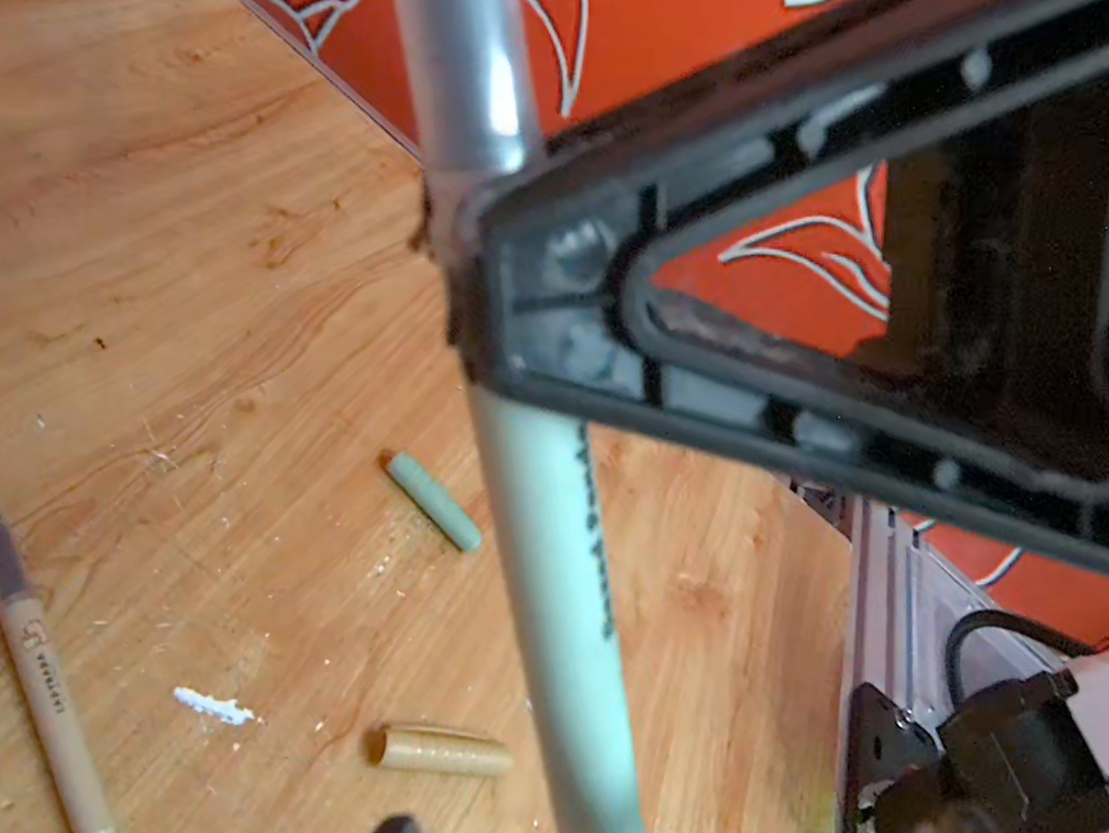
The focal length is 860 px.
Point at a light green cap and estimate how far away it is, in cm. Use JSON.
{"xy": [431, 501], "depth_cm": 43.0}
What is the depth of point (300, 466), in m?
0.40
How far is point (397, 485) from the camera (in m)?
0.43
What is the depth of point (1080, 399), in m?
0.09
